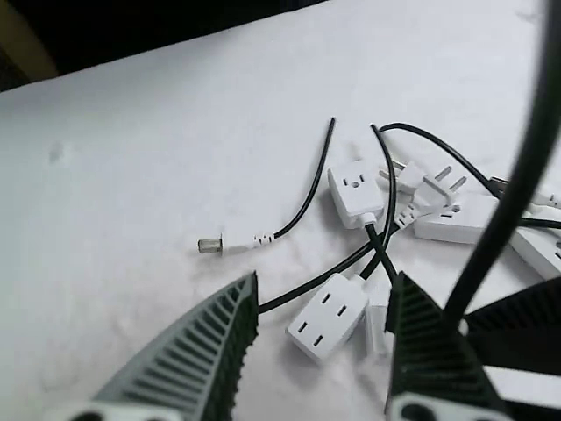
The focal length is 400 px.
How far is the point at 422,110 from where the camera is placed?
0.30 m

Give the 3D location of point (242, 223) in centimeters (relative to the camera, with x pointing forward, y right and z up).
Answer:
(26.9, -2.0, -1.2)

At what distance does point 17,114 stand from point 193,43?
6.42 inches

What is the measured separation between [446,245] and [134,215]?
0.21 metres

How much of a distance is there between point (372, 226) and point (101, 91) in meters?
0.26

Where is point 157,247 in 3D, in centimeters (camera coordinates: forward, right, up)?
(26.9, -7.7, -2.9)

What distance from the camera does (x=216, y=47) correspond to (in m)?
0.35

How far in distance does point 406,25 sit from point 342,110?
0.11 meters

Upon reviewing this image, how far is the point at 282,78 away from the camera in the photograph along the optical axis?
0.33m

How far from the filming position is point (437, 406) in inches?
2.98

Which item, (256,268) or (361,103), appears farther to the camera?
(361,103)

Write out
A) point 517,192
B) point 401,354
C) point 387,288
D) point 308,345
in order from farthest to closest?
point 387,288, point 308,345, point 401,354, point 517,192

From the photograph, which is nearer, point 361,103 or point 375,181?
point 375,181

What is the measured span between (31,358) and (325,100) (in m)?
0.27

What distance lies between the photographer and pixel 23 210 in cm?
29.8

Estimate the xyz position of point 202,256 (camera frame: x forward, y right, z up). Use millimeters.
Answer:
(262, -46, -34)

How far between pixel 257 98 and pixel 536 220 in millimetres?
209

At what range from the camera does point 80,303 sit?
0.844 feet

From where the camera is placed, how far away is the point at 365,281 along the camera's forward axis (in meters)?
0.24

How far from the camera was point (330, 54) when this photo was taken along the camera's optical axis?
33.4 cm

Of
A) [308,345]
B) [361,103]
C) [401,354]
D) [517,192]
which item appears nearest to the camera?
[517,192]

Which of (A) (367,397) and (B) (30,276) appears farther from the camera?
(B) (30,276)

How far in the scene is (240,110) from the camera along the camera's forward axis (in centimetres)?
31.5
